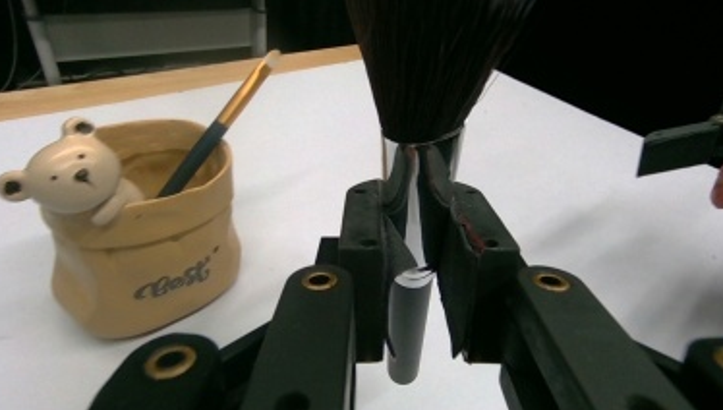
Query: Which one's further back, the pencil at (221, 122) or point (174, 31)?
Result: point (174, 31)
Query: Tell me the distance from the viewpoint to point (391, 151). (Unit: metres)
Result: 0.082 metres
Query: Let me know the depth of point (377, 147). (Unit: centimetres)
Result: 36.7 centimetres
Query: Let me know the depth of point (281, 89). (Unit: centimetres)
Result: 43.1 centimetres
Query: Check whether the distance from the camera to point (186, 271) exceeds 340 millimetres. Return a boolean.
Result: false
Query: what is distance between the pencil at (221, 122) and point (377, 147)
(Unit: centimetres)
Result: 19.1 centimetres
